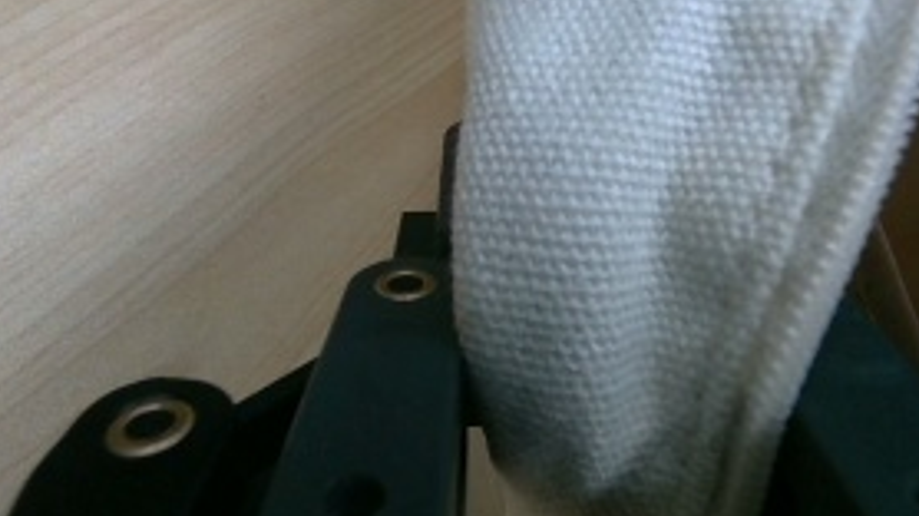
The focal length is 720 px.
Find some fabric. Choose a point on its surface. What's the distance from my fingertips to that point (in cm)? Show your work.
Where the fingertips would meet: at (564, 233), depth ≈ 11.2 cm
Fabric: at (676, 210), depth ≈ 6.6 cm
Forward = object depth - fingertip depth = 6.6 - 11.2 = -4.6 cm
Right of the fingertips ≈ 0.6 cm
Down from the fingertips ≈ -0.5 cm
Distance = √(forward² + right² + down²) = √((-4.6)² + 0.6² + (-0.5)²) = 4.7 cm
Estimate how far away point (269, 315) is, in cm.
13.2
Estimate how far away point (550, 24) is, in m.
0.068
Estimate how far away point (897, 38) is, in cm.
6.3
